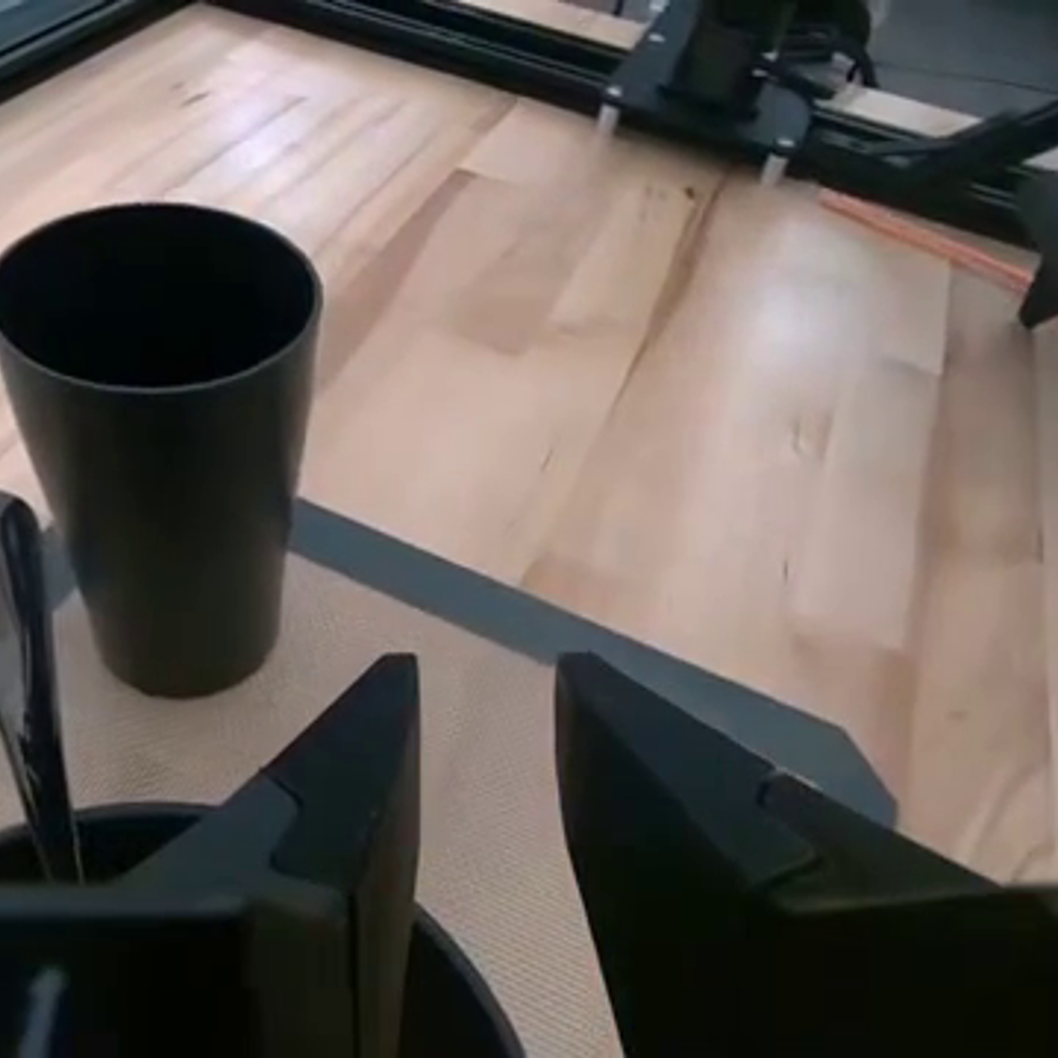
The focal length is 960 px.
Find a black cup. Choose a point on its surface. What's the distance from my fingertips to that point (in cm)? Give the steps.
Where the fingertips would meet: at (496, 704), depth ~ 11.0 cm
Black cup: at (157, 442), depth ~ 21.0 cm
Ahead = object depth - fingertip depth = 21.0 - 11.0 = 10.0 cm
Right of the fingertips ~ -6.5 cm
Down from the fingertips ~ -4.0 cm
Total distance = sqrt(ahead**2 + right**2 + down**2) = sqrt(10.0**2 + (-6.5)**2 + (-4.0)**2) = 12.6 cm
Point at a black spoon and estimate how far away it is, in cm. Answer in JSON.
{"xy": [10, 674], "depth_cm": 18.4}
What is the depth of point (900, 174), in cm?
59.2
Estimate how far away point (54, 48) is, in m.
0.586
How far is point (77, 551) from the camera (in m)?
0.252
